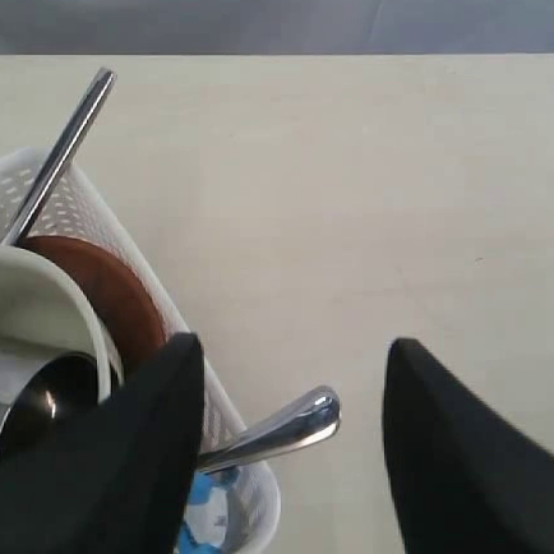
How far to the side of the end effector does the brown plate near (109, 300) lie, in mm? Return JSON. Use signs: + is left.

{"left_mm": 79}

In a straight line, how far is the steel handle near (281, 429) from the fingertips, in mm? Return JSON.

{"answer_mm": 106}

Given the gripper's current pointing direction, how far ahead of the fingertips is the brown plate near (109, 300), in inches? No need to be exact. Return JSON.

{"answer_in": 6}

